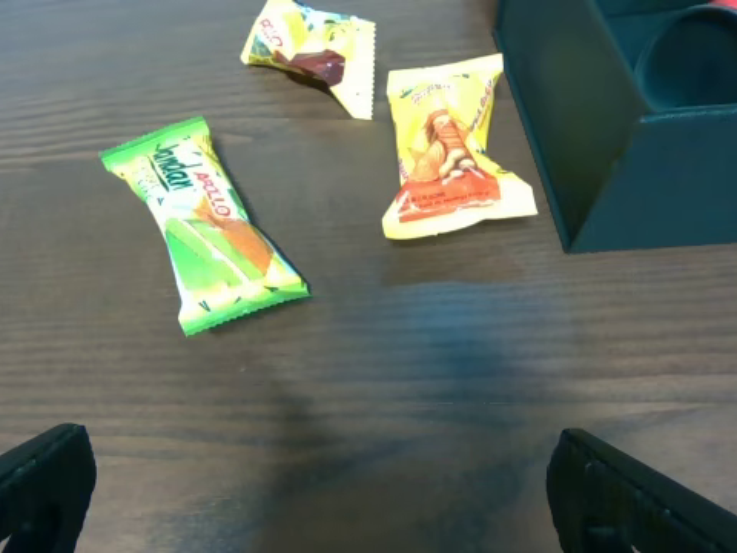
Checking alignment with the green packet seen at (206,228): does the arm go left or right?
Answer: Left.
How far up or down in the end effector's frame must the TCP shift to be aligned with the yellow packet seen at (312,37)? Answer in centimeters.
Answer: Up by 7.0 centimeters.
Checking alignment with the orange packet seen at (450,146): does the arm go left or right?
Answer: Right.
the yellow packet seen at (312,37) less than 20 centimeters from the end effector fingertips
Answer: No.
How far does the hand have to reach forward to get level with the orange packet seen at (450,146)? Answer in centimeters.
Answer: Roughly 15.7 centimeters.
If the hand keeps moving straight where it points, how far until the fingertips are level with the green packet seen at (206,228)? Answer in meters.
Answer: Roughly 0.139 meters.
